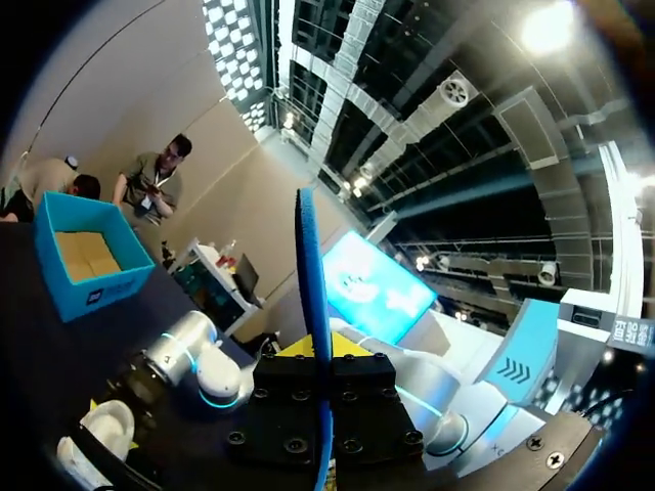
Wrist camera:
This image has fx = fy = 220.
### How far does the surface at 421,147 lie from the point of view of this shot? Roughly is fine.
~4.41 meters

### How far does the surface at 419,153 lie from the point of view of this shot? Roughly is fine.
~4.60 meters

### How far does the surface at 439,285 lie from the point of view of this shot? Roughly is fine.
~7.27 meters

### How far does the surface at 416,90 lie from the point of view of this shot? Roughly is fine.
~3.10 meters

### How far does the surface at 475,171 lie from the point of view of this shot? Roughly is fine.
~3.63 meters

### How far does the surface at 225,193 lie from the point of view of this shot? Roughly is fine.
~2.32 meters

